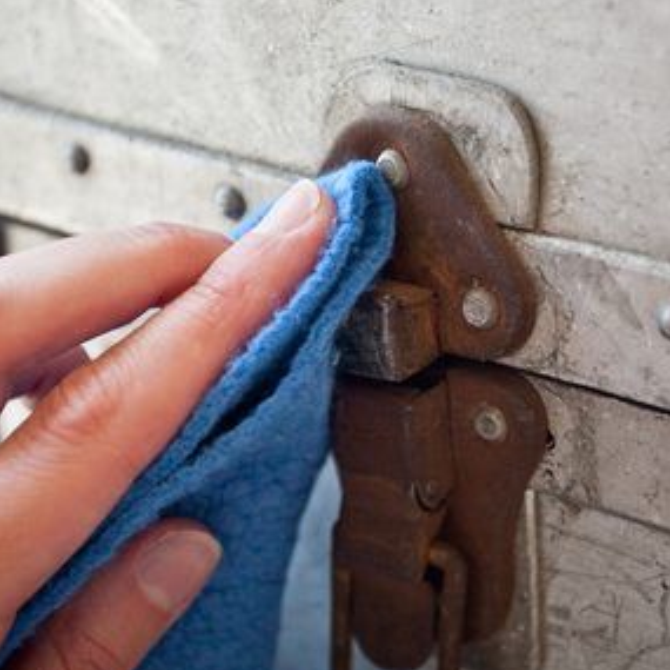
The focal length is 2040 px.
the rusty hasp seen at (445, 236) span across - 3.8cm.
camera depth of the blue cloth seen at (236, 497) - 41.9cm.
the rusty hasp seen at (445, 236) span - 5.5cm.
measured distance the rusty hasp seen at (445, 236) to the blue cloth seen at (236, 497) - 6.9cm.
